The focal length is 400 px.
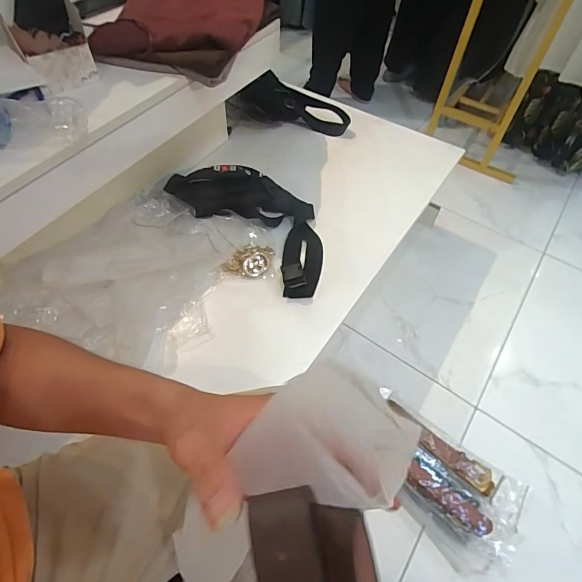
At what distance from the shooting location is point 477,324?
1119 mm

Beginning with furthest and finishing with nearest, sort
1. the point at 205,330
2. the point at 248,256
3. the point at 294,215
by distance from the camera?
the point at 294,215 → the point at 248,256 → the point at 205,330

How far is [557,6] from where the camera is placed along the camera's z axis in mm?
1162

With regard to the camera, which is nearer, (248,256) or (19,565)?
(19,565)

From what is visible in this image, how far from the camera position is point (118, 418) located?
318 mm

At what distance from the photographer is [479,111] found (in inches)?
57.85

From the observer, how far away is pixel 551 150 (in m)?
1.458

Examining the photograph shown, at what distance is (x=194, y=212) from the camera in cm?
84.4

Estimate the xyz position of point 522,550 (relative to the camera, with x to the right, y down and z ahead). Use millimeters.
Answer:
(437, 485, 828)

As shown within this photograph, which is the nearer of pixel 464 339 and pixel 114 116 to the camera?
pixel 114 116

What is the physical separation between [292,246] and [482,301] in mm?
633

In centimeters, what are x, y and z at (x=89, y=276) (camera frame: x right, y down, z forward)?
(-35.0, -2.8, 66.8)

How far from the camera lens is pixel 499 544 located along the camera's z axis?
81.0cm

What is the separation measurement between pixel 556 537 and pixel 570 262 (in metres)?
0.787

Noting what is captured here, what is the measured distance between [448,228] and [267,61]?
787 mm

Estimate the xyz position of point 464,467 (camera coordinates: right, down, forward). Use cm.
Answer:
(35.6, 35.8, 87.9)

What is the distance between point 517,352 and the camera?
108.1 centimetres

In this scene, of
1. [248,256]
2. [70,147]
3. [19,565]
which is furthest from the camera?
[248,256]

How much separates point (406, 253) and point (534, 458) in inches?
23.32

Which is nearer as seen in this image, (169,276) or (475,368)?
(169,276)

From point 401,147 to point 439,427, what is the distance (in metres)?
0.703

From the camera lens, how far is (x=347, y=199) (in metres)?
0.971

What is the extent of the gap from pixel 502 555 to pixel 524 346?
50.3cm
